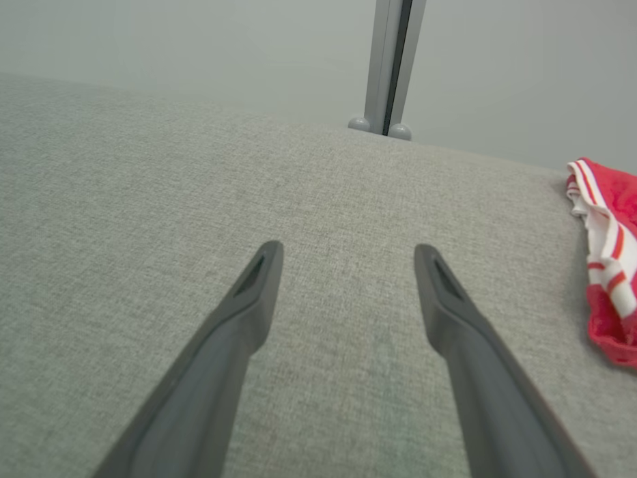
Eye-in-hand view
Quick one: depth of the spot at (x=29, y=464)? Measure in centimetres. 10.5
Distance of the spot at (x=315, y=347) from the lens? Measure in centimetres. 13.1
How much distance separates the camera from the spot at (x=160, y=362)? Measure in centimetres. 12.7
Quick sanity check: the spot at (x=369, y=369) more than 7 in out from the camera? No.
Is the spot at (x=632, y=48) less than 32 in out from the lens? Yes.
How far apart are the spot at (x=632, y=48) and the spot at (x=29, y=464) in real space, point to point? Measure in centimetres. 63.0
